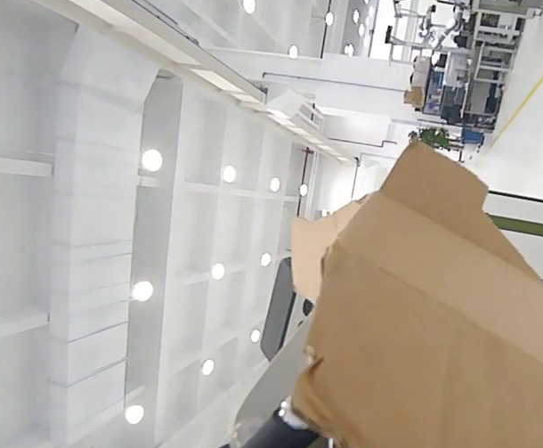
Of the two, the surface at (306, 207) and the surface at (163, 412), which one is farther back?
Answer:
The surface at (306, 207)
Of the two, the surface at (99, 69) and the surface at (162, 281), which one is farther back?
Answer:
The surface at (162, 281)
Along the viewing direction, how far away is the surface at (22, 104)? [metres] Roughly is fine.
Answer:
~4.2 meters
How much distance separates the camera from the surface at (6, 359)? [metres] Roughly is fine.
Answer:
~4.2 meters
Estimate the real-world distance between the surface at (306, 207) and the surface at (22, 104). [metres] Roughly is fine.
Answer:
~4.6 meters
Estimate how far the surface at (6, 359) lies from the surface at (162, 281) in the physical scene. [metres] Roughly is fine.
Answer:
~1.7 meters
